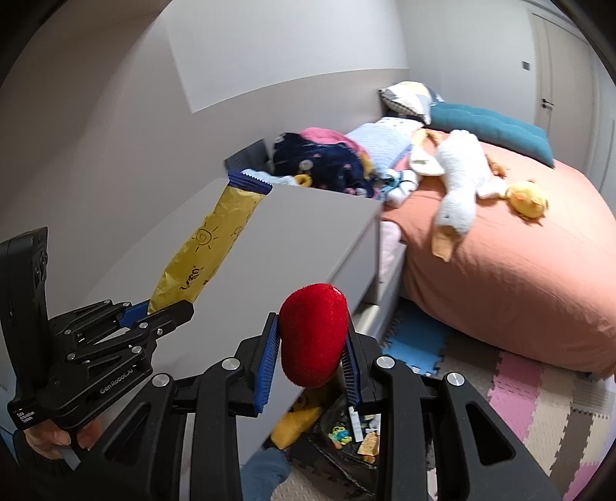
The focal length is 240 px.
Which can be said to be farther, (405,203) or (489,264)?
(405,203)

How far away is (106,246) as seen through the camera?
42.1 centimetres

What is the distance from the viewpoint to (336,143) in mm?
647

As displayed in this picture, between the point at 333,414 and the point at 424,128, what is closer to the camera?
the point at 333,414

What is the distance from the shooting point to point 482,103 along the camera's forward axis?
62.72 inches

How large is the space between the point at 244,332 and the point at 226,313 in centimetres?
4.2

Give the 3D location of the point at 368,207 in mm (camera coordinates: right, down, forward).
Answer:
(103, -90, 392)

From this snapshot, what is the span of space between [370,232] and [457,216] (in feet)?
1.443

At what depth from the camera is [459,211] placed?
0.625 metres

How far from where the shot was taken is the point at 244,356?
86 millimetres

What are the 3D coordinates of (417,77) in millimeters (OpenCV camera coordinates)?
(1206, -2026, 1820)

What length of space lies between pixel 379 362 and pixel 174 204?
2.124 feet

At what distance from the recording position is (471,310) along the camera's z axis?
28.38 inches

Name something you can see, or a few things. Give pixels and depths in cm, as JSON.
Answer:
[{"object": "dark trash bag", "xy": [346, 431], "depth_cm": 69.4}, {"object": "yellow toy", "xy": [296, 420], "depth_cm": 70.5}, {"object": "orange cover", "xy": [501, 250], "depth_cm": 59.7}]

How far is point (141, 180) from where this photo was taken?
0.454 m

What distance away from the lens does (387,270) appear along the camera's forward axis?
26.79 inches

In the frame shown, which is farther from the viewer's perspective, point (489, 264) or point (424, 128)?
point (424, 128)

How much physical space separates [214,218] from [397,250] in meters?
0.684
